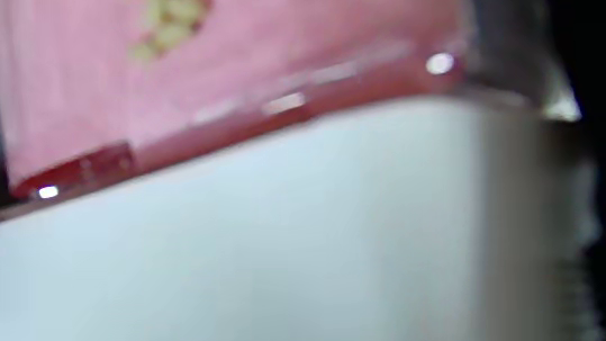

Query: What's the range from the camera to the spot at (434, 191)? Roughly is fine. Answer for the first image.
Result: approx. 6 cm
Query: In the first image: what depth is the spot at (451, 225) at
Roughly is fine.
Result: approx. 6 cm
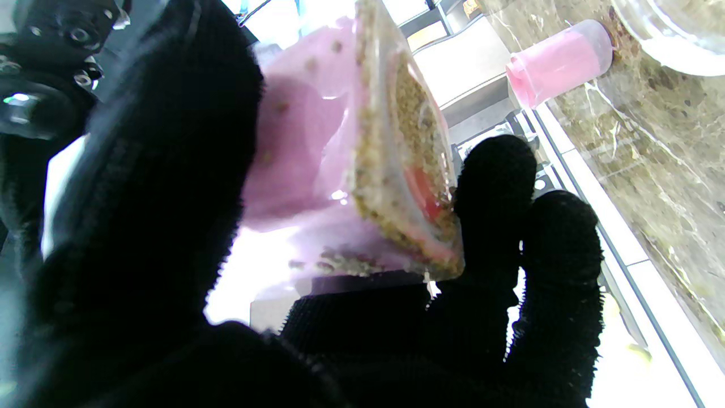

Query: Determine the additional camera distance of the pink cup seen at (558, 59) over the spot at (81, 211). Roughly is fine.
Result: approx. 26 cm
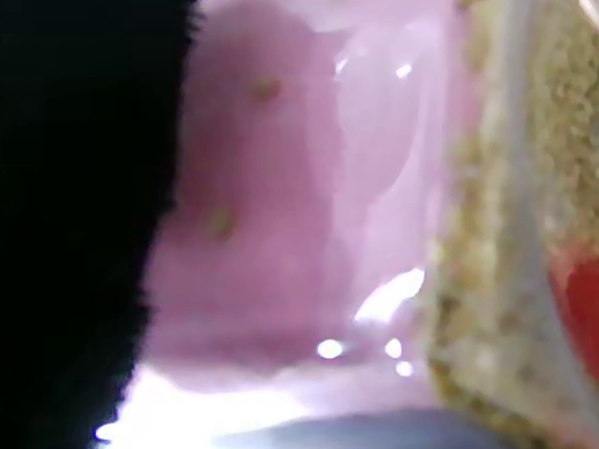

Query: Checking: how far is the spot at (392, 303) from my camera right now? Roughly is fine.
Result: approx. 6 cm
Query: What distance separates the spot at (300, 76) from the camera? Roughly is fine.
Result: approx. 8 cm
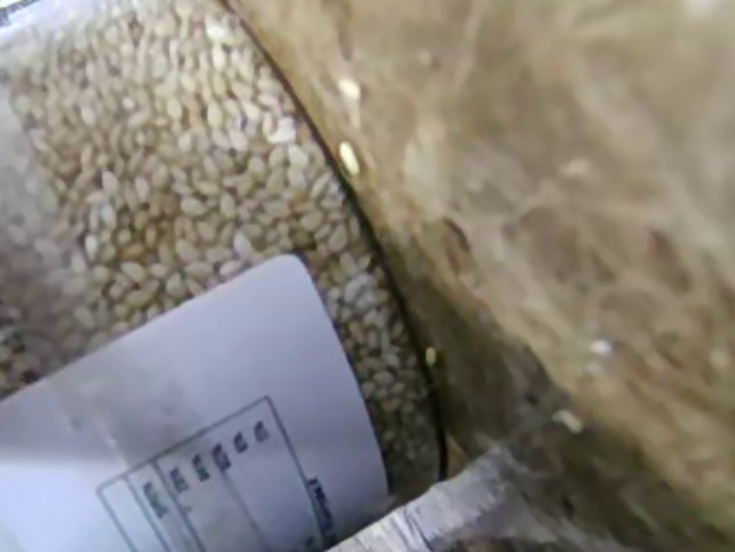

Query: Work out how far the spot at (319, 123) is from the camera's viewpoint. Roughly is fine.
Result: approx. 10 cm
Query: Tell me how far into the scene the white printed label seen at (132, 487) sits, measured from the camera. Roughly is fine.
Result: approx. 9 cm
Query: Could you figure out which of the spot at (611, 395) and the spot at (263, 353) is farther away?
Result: the spot at (263, 353)
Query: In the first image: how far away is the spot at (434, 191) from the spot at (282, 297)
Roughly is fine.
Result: approx. 2 cm
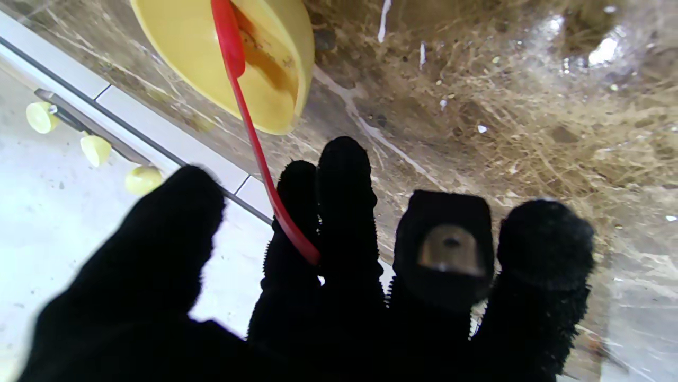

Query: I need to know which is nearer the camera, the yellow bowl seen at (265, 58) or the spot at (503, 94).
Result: the spot at (503, 94)
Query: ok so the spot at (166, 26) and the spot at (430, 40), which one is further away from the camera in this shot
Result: the spot at (166, 26)
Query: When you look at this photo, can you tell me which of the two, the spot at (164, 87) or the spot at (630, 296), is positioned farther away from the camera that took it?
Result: the spot at (164, 87)
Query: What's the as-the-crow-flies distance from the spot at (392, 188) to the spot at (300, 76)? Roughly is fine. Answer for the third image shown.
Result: approx. 2 cm
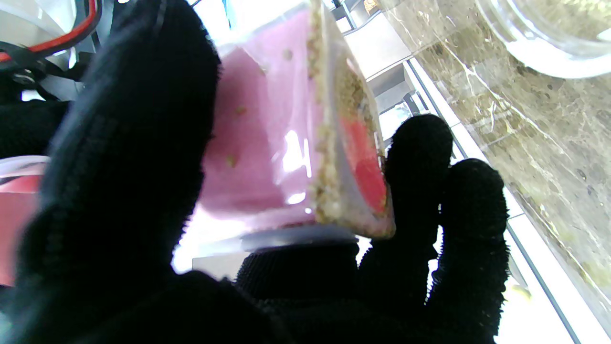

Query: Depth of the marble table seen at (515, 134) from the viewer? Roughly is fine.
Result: approx. 33 cm
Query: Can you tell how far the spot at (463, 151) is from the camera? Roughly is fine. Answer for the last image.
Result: approx. 59 cm
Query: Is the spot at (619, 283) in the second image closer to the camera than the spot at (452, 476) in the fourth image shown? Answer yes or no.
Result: no
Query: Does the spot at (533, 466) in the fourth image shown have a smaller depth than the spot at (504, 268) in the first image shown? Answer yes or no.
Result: no
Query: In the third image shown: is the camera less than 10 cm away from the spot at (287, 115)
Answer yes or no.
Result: yes
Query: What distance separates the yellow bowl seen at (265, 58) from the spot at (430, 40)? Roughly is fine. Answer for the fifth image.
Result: approx. 9 cm
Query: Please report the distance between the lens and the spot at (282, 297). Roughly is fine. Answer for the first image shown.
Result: approx. 6 cm
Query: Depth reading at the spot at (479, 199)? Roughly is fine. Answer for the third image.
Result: approx. 6 cm
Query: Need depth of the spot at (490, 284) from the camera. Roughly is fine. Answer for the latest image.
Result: approx. 9 cm
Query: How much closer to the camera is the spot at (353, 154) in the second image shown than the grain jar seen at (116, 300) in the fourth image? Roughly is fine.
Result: 2 cm
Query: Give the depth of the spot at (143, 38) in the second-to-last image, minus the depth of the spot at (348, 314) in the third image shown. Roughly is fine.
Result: 18 cm
